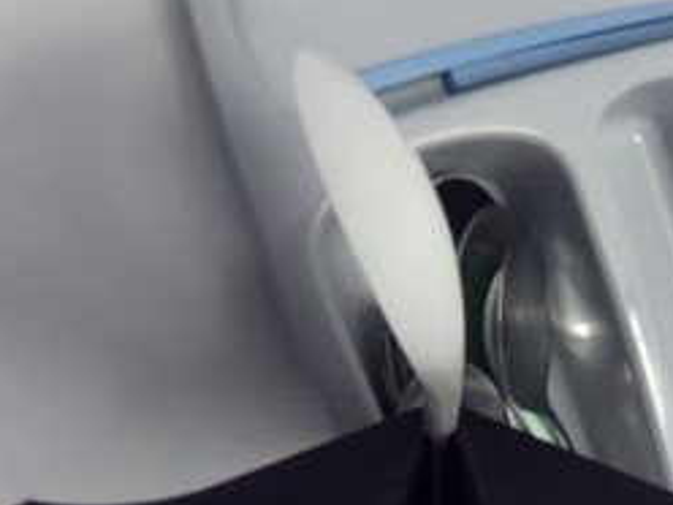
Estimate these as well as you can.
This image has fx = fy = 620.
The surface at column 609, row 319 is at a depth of 130 mm.
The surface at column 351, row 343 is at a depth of 125 mm.
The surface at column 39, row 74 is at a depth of 156 mm.
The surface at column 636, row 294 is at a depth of 125 mm.
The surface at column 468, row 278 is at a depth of 140 mm.
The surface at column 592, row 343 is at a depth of 138 mm.
